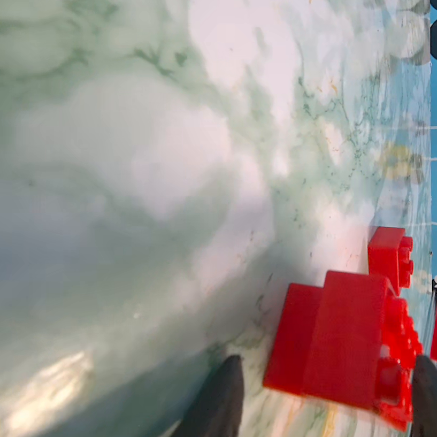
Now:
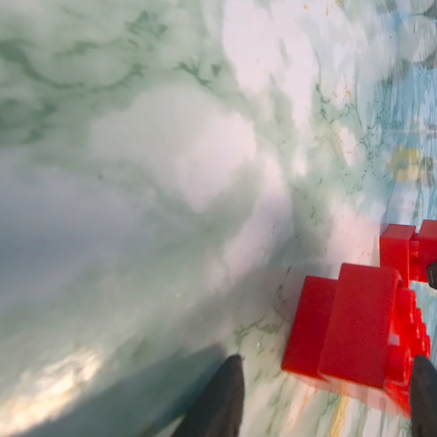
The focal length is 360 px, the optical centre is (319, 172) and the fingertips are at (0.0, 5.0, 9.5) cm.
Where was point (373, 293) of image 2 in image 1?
[362, 303]
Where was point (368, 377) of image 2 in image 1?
[358, 397]
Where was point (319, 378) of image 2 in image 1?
[304, 396]
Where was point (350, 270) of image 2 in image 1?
[336, 278]
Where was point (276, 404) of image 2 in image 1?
[257, 424]
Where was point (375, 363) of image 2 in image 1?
[365, 381]
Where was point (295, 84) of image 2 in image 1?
[275, 77]
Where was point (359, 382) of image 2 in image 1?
[347, 402]
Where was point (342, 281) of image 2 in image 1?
[327, 290]
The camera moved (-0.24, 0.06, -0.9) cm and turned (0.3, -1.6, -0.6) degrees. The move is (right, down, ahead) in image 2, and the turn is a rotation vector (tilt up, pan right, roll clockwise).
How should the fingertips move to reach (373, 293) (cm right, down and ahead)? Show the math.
In image 1: (362, 303)
Lens distortion: small
With the camera's turn undone = (362, 303) rotated by (-0.3, 1.6, 0.6) degrees = (371, 306)
Disparity in y = 306 - 293 = 13 px
Pixels from centre = 306 - 172 = 134 px
Depth = (focal length * move down - pixels from centre * move ahead) / disparity = (360 * 0.06 - 134 * (-0.9)) / 13 = (21.6 - (-120.6)) / 13 = 142.2 / 13 = 10.9 cm
Right of the camera ~ 1.7 cm
Down from the camera ~ 3.5 cm
From the fingertips = (right, down, depth) - fingertips = (1.7, 3.5, 10.9) - (0.0, 5.0, 9.5) = (1.7, -1.5, 1.4) cm
Would the fingertips close on that exact spot? no
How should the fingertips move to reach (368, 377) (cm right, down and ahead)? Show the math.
In image 1: (358, 397)
Lens distortion: small
With the camera's turn undone = (358, 397) rotated by (-0.3, 1.6, 0.6) degrees = (366, 401)
Disparity in y = 401 - 377 = 24 px
Pixels from centre = 401 - 172 = 229 px
Depth = (focal length * move down - pixels from centre * move ahead) / disparity = (360 * 0.06 - 229 * (-0.9)) / 24 = (21.6 - (-206.1)) / 24 = 227.7 / 24 = 9.5 cm
Right of the camera ~ 1.3 cm
Down from the camera ~ 5.1 cm
From the fingertips = (right, down, depth) - fingertips = (1.3, 5.1, 9.5) - (0.0, 5.0, 9.5) = (1.3, 0.1, 0.0) cm
Would the fingertips close on that exact spot? yes
